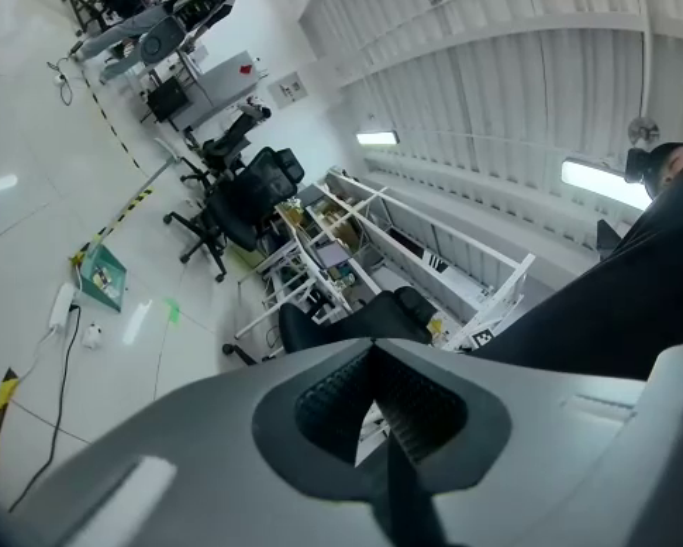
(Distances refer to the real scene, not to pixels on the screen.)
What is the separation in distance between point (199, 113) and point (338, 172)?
8.759 ft

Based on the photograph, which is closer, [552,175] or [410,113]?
[552,175]

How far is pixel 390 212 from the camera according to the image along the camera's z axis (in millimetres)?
2831

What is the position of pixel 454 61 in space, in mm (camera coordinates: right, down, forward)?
(1083, -2099, 1294)

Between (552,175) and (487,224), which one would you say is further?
(487,224)

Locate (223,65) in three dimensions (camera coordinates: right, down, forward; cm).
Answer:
(-189.0, -294.3, 207.2)

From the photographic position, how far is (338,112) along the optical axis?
3539 mm

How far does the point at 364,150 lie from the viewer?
13.877 ft

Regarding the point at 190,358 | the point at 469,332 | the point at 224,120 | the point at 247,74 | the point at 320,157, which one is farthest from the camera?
the point at 320,157

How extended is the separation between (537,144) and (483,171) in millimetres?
852

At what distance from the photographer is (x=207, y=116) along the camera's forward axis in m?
2.65

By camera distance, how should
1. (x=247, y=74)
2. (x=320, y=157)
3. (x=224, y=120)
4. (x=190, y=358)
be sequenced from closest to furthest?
(x=190, y=358), (x=247, y=74), (x=224, y=120), (x=320, y=157)

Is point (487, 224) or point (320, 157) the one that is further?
point (320, 157)

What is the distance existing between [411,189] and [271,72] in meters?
3.35

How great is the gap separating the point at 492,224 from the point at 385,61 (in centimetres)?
253.8

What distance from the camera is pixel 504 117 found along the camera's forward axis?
4.362 feet

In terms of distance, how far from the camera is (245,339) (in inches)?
63.00

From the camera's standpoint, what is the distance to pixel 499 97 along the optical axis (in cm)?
122.8

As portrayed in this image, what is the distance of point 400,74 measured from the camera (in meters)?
2.00

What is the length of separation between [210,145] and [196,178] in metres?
0.43

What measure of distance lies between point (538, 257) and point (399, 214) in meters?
1.73

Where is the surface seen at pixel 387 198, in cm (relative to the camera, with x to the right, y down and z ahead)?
(59.6, -97.5, 258.1)

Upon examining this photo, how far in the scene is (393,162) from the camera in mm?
3665
